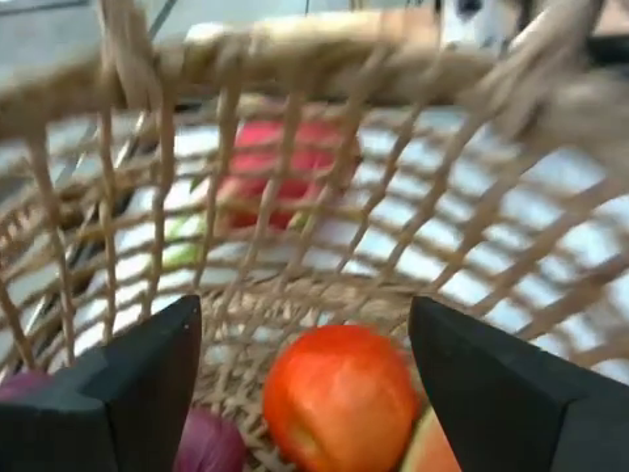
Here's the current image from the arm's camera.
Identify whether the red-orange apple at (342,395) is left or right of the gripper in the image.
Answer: right
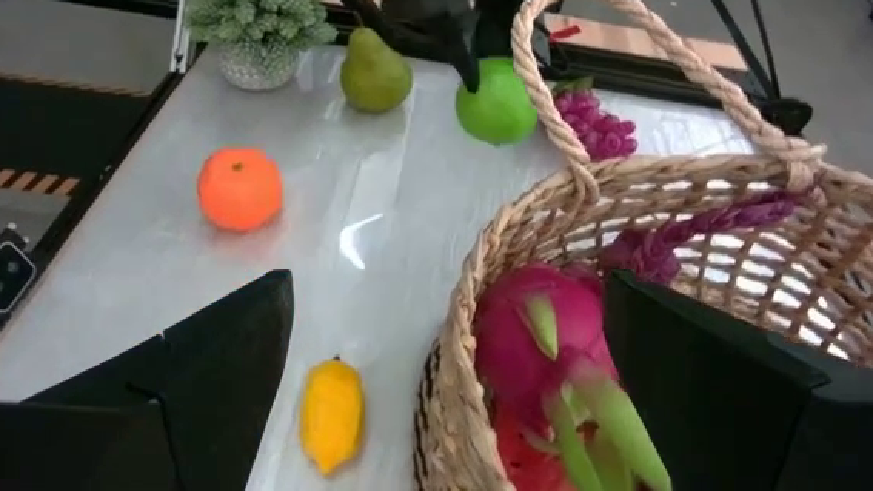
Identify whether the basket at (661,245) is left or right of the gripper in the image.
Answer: right
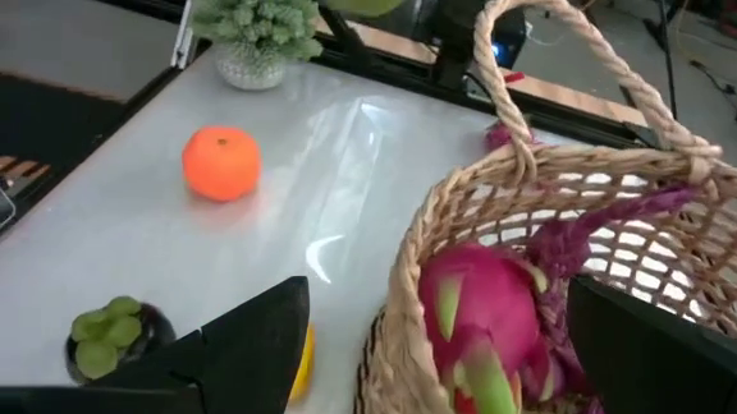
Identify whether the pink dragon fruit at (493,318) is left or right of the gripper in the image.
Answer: right
